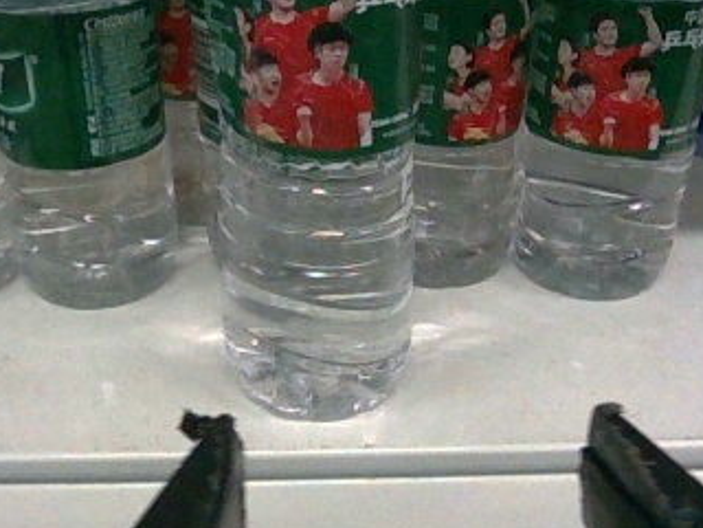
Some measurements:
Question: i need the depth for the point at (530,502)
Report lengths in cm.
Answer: 27.4cm

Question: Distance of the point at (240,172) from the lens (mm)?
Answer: 243mm

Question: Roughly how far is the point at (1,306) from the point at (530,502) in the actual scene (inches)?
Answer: 8.2in

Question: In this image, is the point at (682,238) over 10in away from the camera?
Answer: Yes

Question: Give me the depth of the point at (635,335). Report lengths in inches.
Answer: 13.0in

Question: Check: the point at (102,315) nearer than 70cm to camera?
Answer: Yes

